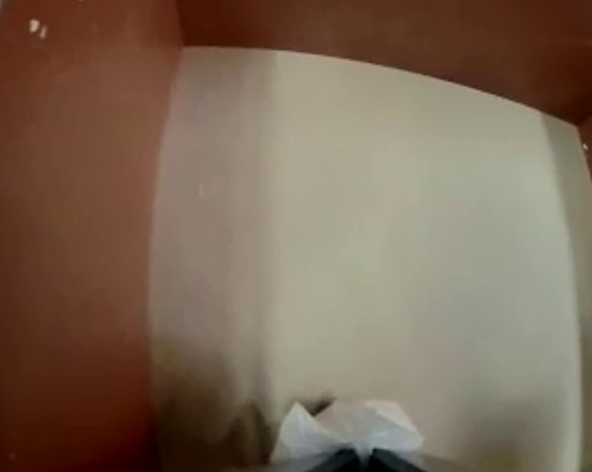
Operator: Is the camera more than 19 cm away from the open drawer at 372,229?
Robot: nope
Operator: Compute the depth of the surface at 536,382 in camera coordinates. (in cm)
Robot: roughly 12.2 cm
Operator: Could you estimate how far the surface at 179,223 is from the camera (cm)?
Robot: roughly 13.2 cm
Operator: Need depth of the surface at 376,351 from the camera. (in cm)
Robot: roughly 12.3 cm
